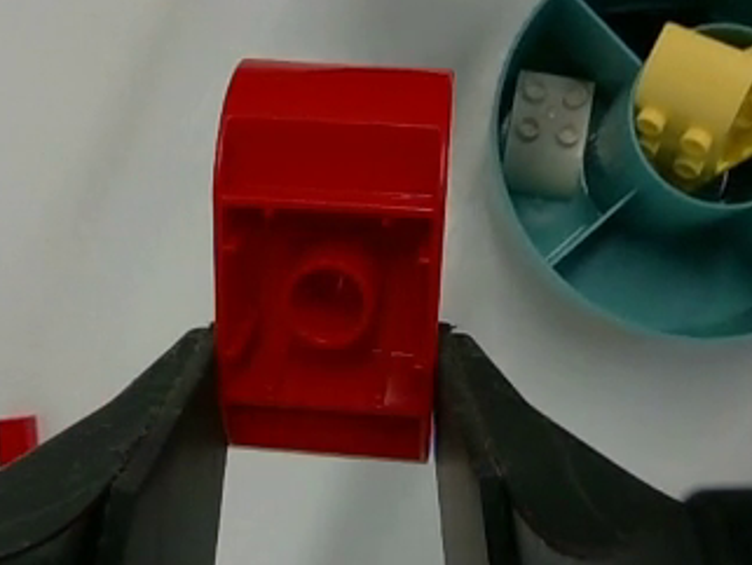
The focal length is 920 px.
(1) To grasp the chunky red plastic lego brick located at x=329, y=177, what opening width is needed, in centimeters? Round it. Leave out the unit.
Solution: 3
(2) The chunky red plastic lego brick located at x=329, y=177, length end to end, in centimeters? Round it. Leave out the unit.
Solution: 6
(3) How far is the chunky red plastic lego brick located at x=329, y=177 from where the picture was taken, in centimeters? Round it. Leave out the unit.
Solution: 13
